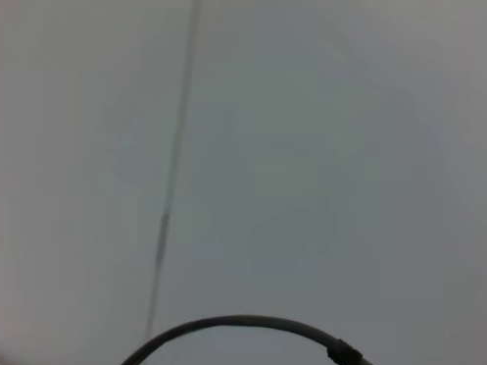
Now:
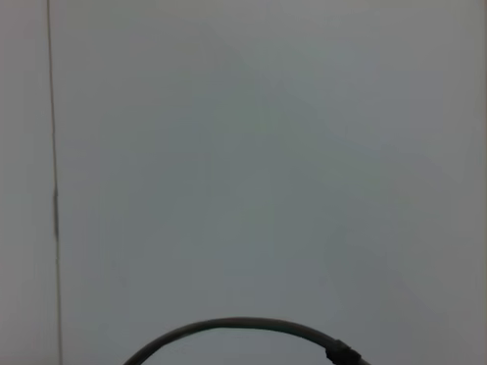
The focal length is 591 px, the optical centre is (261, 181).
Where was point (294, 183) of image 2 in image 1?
[443, 283]
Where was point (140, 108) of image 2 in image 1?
[269, 150]
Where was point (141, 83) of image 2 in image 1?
[276, 123]
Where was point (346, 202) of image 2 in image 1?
out of view
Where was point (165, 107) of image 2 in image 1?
[298, 155]
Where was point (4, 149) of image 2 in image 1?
[116, 163]
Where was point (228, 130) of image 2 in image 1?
[369, 199]
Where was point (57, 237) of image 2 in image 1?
[152, 270]
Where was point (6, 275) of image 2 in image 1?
[93, 295]
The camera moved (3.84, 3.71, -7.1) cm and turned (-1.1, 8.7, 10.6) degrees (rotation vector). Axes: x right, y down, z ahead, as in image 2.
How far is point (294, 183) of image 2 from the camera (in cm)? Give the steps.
Same point in image 1: (443, 283)
Lens distortion: small
Without the rotation = (443, 283) rotated by (1.1, -8.7, -10.6) degrees = (362, 242)
Disparity in x = 362 − 294 = 68 px
Pixels from centre = 362 − 261 = 101 px
Depth = (focal length × move right − pixels from centre × move ahead) ÷ disparity = (591 × 3.84 − 101 × (-7.1)) ÷ 68 = (2269.44 − (-717.1)) ÷ 68 = 2986.54 ÷ 68 = 43.9 cm
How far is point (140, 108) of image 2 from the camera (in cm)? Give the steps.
Same point in image 1: (269, 150)
Lens distortion: small
Without the rotation = (269, 150) rotated by (1.1, -8.7, -10.6) degrees = (172, 146)
Disparity in y = 146 − 108 = 38 px
Pixels from centre = 146 − 181 = -35 px
Depth = (focal length × move down − pixels from centre × move ahead) ÷ disparity = (591 × 3.71 − (-35) × (-7.1)) ÷ 38 = (2192.61 − 248.5) ÷ 38 = 1944.11 ÷ 38 = 51.2 cm
